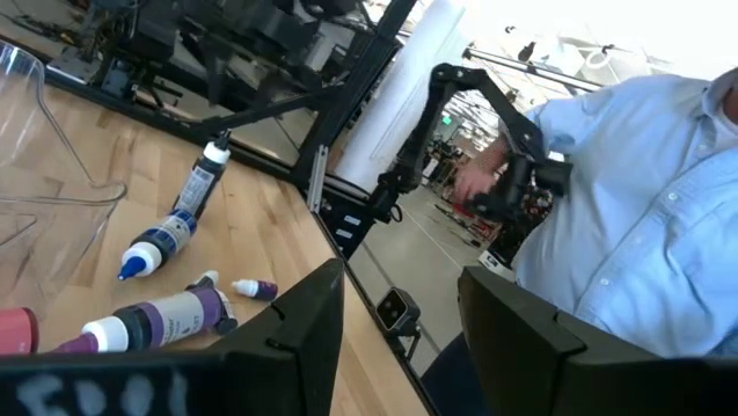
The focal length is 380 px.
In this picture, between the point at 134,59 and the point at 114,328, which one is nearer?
the point at 114,328

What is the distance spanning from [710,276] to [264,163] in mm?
719

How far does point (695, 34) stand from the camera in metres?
2.798

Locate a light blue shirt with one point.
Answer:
(647,232)

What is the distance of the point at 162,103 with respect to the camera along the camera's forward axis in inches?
27.05

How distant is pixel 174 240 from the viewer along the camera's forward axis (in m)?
0.366

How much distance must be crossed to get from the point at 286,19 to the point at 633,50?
3684 millimetres

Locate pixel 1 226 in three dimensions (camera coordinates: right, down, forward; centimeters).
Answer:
(-26.8, 1.4, 27.3)

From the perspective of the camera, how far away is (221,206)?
1.828 feet

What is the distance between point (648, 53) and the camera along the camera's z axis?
3052mm

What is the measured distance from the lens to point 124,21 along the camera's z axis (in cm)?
56.1

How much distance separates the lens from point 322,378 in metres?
0.076

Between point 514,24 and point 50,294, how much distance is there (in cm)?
432.8

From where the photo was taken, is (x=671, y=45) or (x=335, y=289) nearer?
(x=335, y=289)

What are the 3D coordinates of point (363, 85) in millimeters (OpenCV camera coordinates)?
(-12, -261, 800)

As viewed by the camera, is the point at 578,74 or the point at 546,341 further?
the point at 578,74

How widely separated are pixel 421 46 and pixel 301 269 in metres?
3.100

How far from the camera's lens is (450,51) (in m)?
3.225

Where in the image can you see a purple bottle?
(160, 319)
